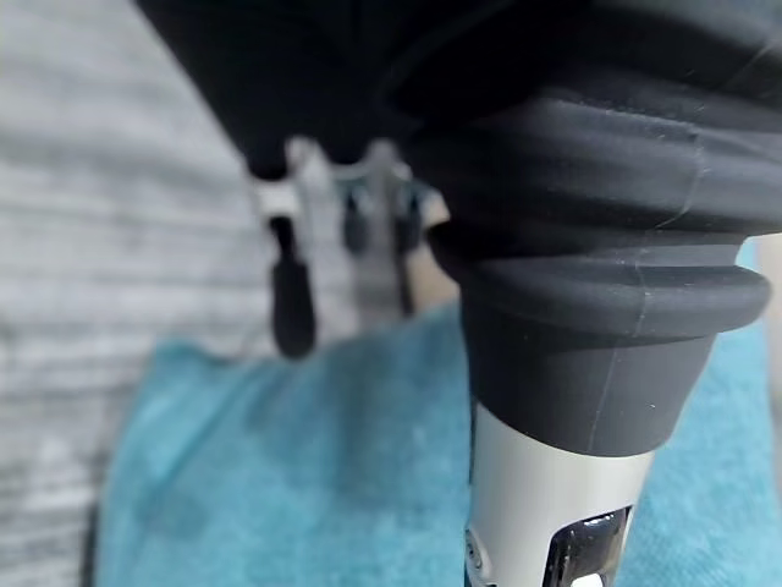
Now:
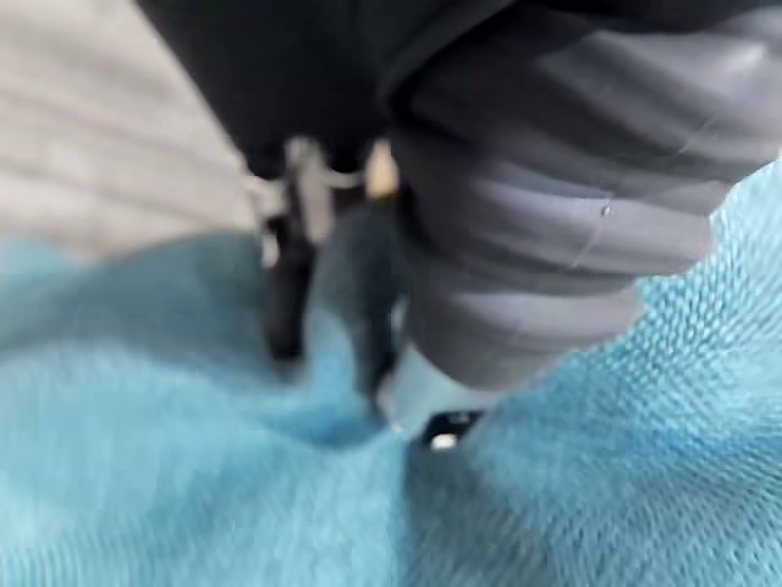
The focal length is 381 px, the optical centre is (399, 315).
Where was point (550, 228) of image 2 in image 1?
moved
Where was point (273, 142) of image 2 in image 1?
on the gripper
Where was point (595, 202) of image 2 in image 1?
moved
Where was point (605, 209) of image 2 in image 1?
moved
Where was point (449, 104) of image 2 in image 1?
on the gripper
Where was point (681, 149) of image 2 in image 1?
on the gripper
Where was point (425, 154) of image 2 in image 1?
on the gripper
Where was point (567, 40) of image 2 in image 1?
on the gripper
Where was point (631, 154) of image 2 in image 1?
on the gripper
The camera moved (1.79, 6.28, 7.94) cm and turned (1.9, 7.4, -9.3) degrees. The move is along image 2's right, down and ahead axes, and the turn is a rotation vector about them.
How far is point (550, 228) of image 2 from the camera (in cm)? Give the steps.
Match in image 1: it moved, so can't triangulate
Depth by eye ≈ 6.5 cm
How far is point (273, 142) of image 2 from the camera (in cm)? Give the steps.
Match in image 1: it moves with the camera, so can't triangulate
Depth by eye ≈ 11.7 cm
